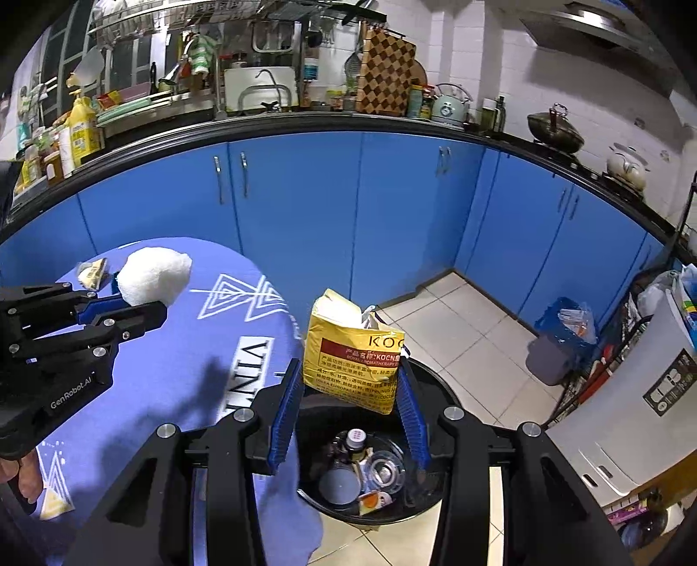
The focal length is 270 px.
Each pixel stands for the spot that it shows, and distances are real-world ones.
how far apart the spot at 524,133 and the spot at 194,265 Somewhere around 175.6 centimetres.
How far off is the spot at 453,232 from whoever took this picture? Its depth is about 120.4 centimetres.
So how far away from us is the spot at 281,262 in this picture? The camera is 75.5 centimetres from the spot at 281,262.
Estimate depth: the spot at 523,346. It's roughly 103.4 centimetres from the lens.
How far is the spot at 523,346 from the spot at 365,218? About 91.9 centimetres.
